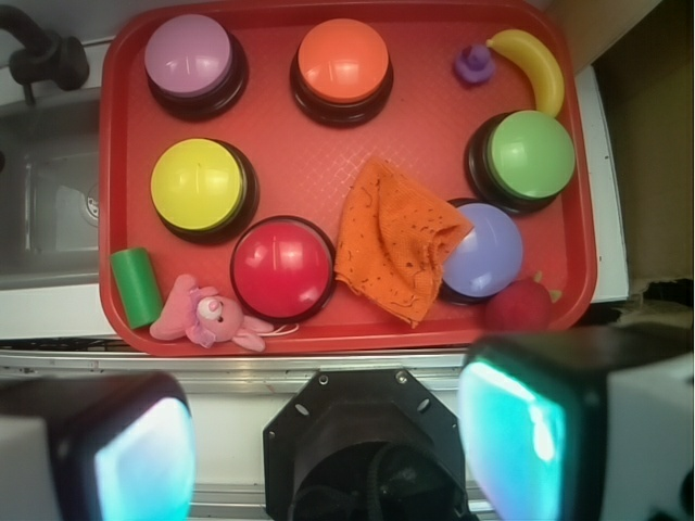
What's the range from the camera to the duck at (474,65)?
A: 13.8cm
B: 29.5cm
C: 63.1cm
B
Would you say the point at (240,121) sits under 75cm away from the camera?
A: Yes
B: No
A
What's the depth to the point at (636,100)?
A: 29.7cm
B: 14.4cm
A
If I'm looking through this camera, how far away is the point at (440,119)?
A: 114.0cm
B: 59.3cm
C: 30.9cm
C
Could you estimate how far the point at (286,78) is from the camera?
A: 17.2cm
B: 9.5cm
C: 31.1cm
C
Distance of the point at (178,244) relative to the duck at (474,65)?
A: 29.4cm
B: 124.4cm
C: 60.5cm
A
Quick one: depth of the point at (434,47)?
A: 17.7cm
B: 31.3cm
B
